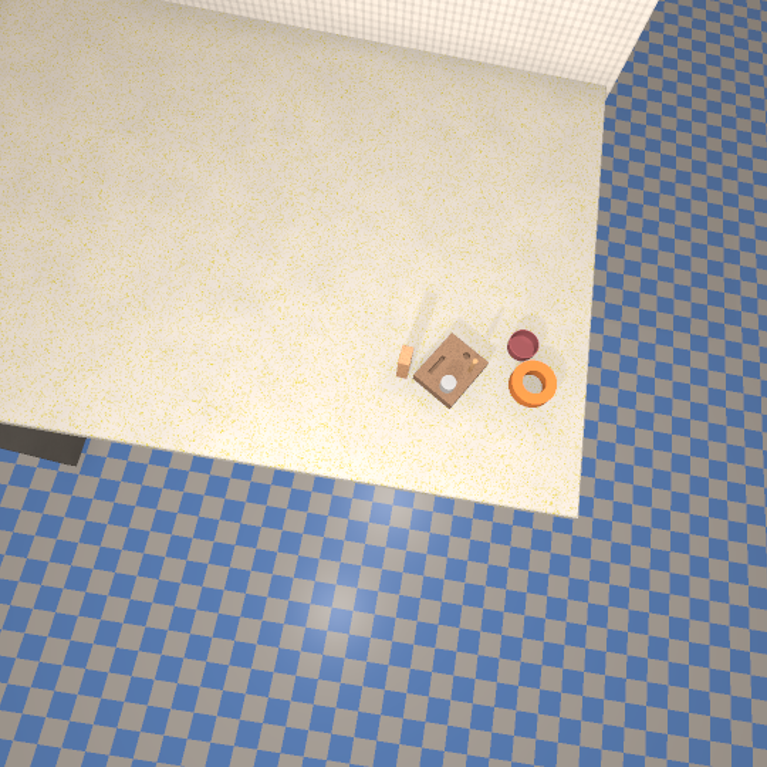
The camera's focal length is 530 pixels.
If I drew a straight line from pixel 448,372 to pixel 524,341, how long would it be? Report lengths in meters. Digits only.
0.124
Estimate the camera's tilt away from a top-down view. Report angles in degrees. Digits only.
16
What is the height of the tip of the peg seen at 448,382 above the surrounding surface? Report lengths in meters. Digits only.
0.017
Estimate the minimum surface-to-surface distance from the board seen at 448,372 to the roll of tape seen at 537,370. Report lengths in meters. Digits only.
0.035
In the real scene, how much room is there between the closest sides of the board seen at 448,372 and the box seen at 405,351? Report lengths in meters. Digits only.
0.007
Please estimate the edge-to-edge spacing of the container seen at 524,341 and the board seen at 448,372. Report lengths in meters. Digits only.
0.036
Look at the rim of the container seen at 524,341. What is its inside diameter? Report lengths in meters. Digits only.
0.039
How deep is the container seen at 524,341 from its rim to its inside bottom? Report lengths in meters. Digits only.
0.016
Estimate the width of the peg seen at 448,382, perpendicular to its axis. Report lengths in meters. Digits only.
0.020
